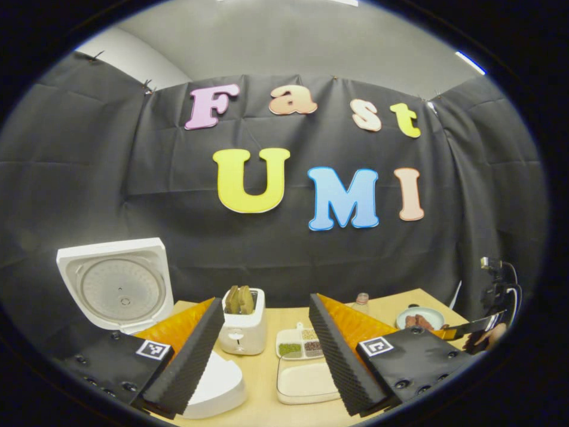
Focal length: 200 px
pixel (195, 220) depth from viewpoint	80.8 cm.
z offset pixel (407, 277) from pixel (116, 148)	22.8 cm.
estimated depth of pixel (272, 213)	84.7 cm.
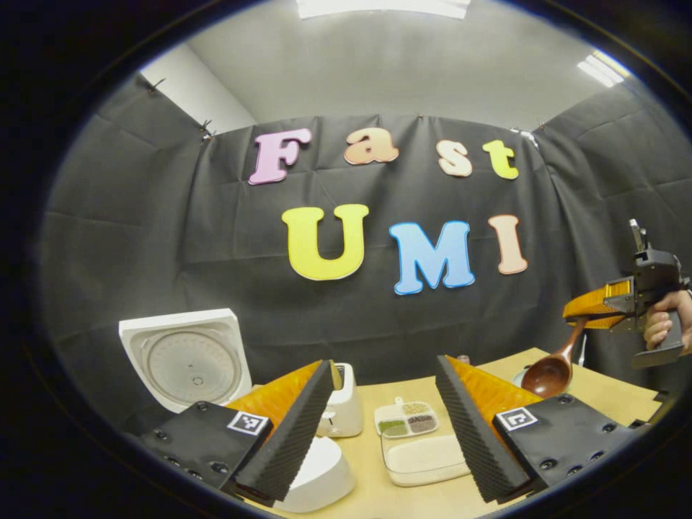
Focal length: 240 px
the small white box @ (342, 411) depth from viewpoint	43.6 cm.
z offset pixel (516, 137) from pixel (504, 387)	79.9 cm.
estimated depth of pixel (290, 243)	91.3 cm.
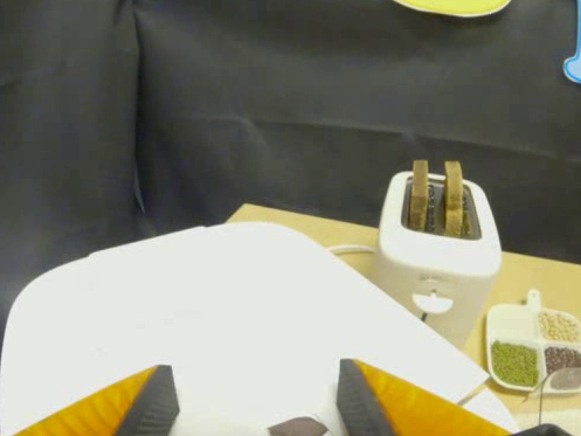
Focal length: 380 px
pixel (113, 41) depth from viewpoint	67.0 cm.
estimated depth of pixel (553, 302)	48.9 cm.
